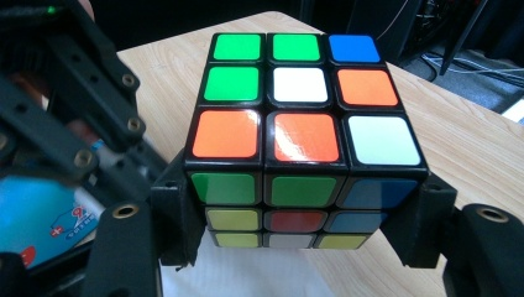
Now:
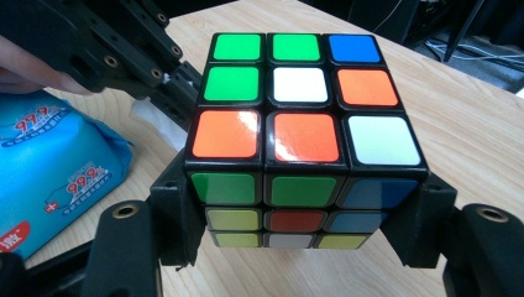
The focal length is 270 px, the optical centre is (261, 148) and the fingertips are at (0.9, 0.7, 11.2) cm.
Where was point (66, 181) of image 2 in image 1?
[71, 205]
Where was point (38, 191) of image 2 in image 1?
[45, 216]
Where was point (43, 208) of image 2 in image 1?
[49, 233]
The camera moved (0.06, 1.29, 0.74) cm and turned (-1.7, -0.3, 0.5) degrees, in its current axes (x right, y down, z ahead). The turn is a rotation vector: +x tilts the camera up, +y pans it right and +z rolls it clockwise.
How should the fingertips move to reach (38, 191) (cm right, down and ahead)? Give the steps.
Match in image 1: (45, 216)
Lens distortion: small
Corrected for the turn = (45, 216) rotated by (1.7, 0.3, -0.5) degrees = (49, 209)
Parallax in y = 209 − 191 = 18 px
Pixels from centre = 209 − 148 = 61 px
Depth = (focal length × move down − pixels from centre × move ahead) / parallax = (270 × 1.29 − 61 × 0.74) / 18 = (348.3 − 45.14) / 18 = 303.16 / 18 = 16.8 cm
Right of the camera = (x − centre x) × depth / focal length = (38 − 261) × 16.8 / 270 = -13.9 cm
Down from the camera = (y − centre y) × depth / focal length = (191 − 148) × 16.8 / 270 = 2.7 cm
From the fingertips = (right, down, depth) − fingertips = (-13.9, 2.7, 16.8) − (0.9, 0.7, 11.2) = (-14.8, 2.0, 5.6) cm
Between the fingers? no
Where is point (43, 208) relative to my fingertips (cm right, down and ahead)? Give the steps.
Match in image 1: (49, 233)
Lens distortion: small
Corrected for the turn = (49, 233) rotated by (1.7, 0.3, -0.5) degrees = (54, 226)
Parallax in y = 226 − 208 = 18 px
Pixels from centre = 226 − 148 = 78 px
Depth = (focal length × move down − pixels from centre × move ahead) / parallax = (270 × 1.29 − 78 × 0.74) / 18 = (348.3 − 57.72) / 18 = 290.58 / 18 = 16.1 cm
Right of the camera ≈ -13.2 cm
Down from the camera ≈ 3.6 cm
From the fingertips = (right, down, depth) − fingertips = (-13.2, 3.6, 16.1) − (0.9, 0.7, 11.2) = (-14.1, 2.9, 4.9) cm
Between the fingers? no
